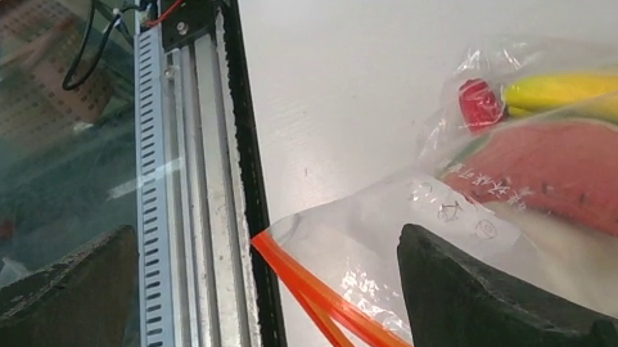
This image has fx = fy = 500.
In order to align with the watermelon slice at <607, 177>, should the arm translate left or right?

right

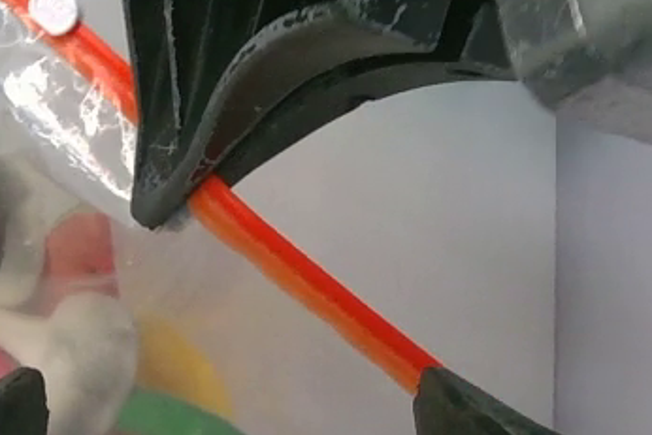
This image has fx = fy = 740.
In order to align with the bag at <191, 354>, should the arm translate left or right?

left

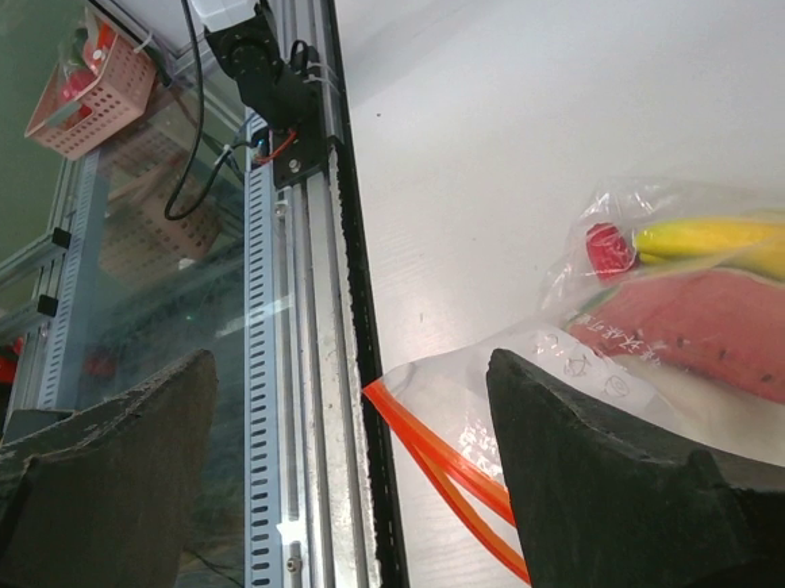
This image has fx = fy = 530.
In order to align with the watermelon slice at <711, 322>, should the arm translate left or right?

right

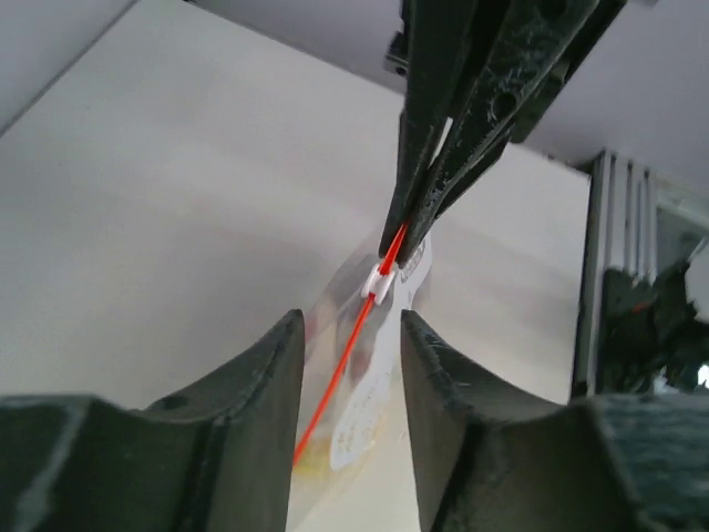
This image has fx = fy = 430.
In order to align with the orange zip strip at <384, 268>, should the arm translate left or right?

right

